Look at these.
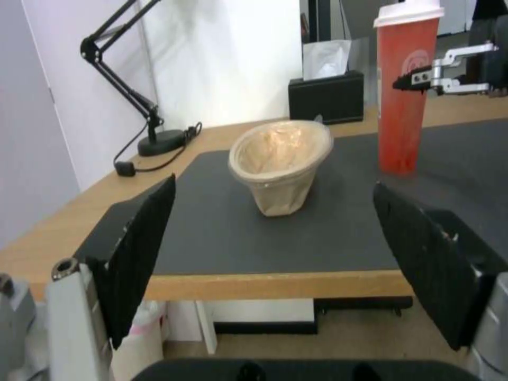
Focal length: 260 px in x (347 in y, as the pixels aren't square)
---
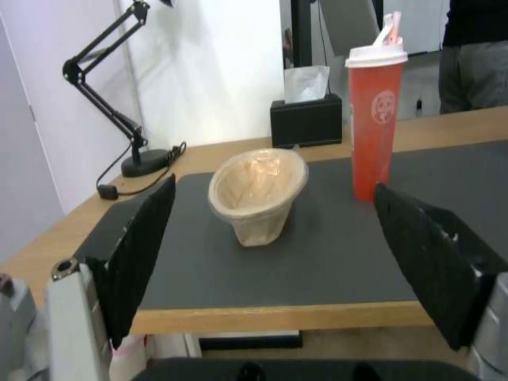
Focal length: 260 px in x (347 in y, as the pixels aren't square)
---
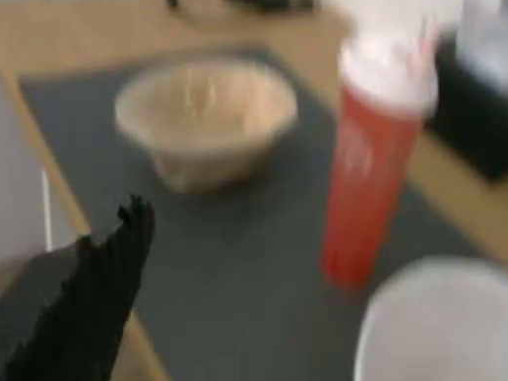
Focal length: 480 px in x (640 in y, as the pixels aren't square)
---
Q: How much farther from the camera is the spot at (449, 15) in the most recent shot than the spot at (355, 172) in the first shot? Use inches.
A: 15.9
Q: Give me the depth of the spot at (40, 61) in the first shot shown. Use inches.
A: 35.1
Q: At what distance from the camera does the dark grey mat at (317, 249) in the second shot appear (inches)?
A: 14.0
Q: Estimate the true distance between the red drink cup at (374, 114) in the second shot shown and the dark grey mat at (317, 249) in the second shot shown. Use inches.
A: 6.9
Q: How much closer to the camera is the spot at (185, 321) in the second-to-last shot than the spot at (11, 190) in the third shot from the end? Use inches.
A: 18.4
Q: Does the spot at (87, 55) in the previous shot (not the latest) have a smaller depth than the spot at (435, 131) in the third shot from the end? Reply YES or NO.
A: NO
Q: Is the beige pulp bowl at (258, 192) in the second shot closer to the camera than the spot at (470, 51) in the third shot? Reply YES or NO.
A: YES
